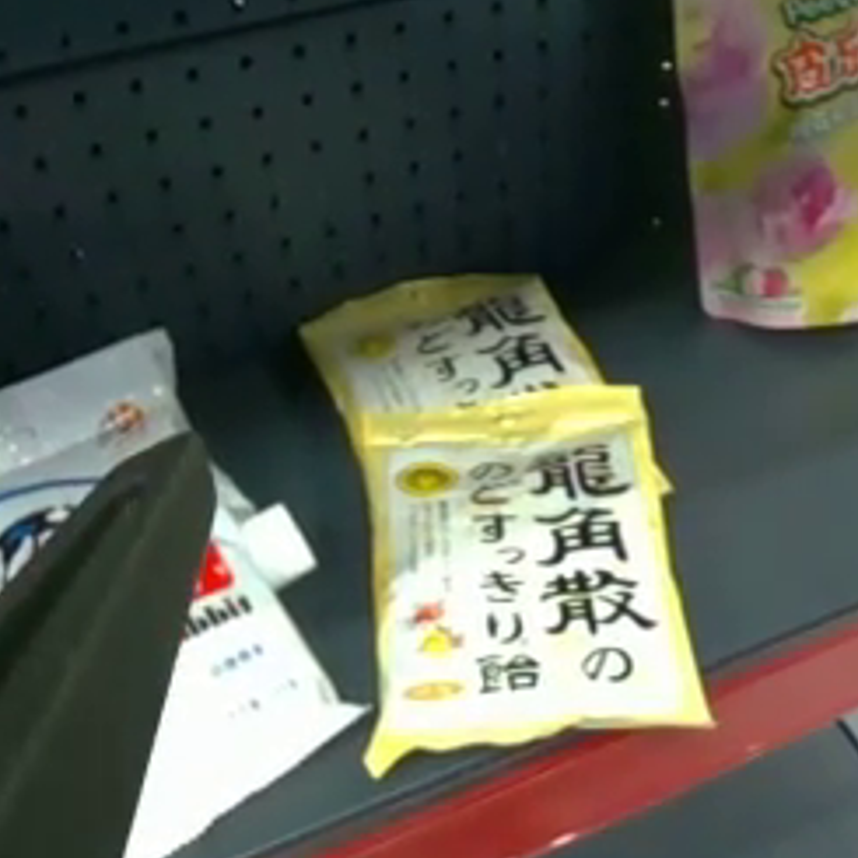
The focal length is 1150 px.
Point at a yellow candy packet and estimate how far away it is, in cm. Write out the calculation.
Location: (534, 649)
Endpoints: (375, 594), (666, 550)
Apparent span = √((666 - 375)² + (594 - 550)²) = 294 px
Physical span ≈ 12.2 cm
Depth = focal length × physical span / apparent span = 1150 × 12.2 / 294 = 47.7 cm
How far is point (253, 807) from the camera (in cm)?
42.6
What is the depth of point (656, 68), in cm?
60.6
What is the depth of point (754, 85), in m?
0.56
